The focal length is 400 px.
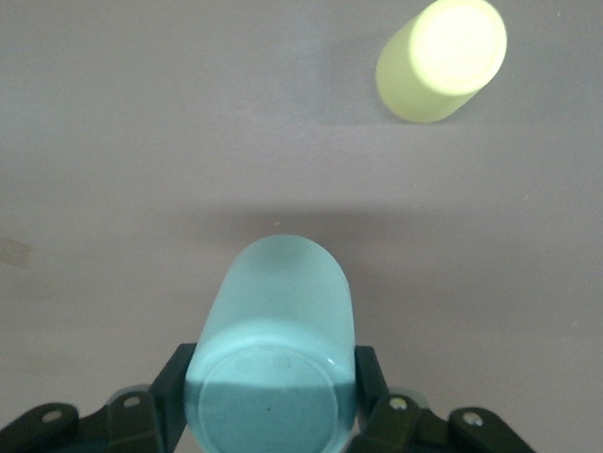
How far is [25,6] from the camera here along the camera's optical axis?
0.311 meters

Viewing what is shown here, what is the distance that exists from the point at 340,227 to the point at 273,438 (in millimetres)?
220

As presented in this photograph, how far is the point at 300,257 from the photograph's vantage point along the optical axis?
0.581ft

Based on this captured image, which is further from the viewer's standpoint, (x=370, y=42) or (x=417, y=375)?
(x=417, y=375)

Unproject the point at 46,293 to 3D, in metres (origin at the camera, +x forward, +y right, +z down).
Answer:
(0.352, -0.228, 0.060)

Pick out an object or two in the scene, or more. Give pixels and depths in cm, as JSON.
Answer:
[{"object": "mint cup", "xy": [272, 367], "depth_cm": 11.7}]

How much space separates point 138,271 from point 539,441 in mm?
385

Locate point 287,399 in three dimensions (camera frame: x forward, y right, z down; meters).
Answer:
(0.119, -0.004, 0.052)

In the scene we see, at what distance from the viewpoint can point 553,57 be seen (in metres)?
0.295

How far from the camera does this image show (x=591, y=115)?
30.1 centimetres

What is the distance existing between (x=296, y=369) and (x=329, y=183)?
0.722 ft

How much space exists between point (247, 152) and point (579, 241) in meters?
0.280

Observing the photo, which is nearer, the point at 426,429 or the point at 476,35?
the point at 426,429

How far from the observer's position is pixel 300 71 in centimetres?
30.8

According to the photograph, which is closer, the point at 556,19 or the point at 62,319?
the point at 556,19

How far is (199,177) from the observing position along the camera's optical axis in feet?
1.071

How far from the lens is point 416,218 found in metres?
0.322

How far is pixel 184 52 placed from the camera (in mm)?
310
